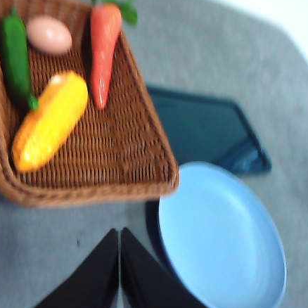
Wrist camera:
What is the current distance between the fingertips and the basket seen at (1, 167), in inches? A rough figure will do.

6 inches.

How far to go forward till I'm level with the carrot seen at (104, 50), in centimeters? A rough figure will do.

33 centimeters.

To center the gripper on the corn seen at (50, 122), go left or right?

Left.

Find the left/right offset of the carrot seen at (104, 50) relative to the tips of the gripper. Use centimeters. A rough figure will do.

Left: 2 centimeters.

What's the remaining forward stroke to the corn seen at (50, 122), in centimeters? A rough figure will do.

20 centimeters.

